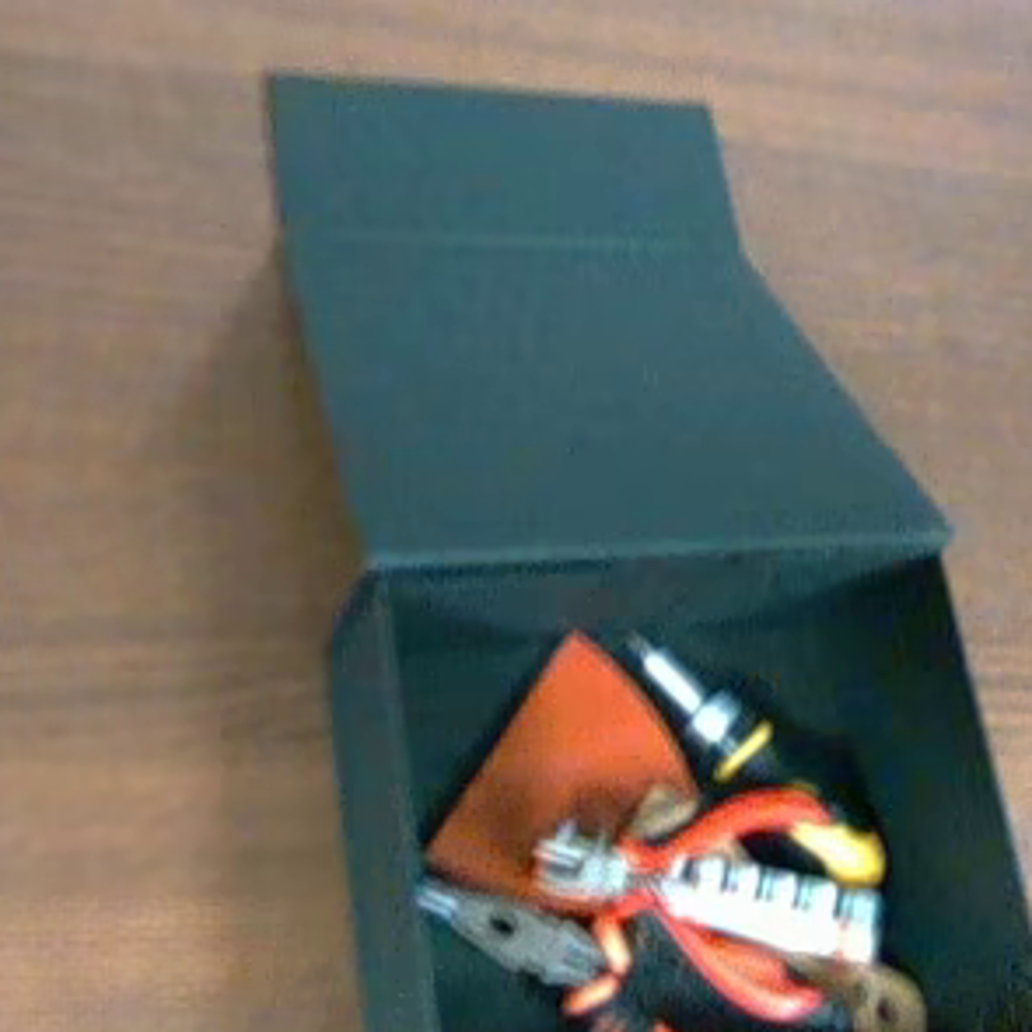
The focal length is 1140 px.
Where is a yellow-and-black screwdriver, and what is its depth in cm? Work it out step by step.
Location: (729, 736)
Edge pixels: (627, 643), (867, 883)
Apparent span = sqrt((867 - 627)^2 + (883 - 643)^2) = 339 px
Physical span ≈ 11.8 cm
Distance = focal length * physical span / apparent span = 1140 * 11.8 / 339 = 39.7 cm
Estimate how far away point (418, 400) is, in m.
0.382
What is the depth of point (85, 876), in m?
0.361
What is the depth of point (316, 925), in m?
0.374
